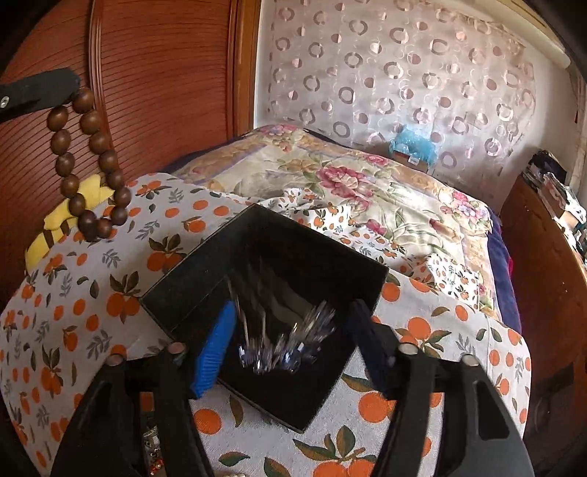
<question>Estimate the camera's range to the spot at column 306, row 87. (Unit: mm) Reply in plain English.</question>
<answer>Depth: 1574 millimetres.</answer>
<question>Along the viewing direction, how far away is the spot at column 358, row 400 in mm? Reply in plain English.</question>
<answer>139 millimetres, roughly.</answer>
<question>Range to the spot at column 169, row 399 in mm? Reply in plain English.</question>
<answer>Its depth is about 50 millimetres.</answer>
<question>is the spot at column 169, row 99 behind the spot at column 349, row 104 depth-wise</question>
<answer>No</answer>
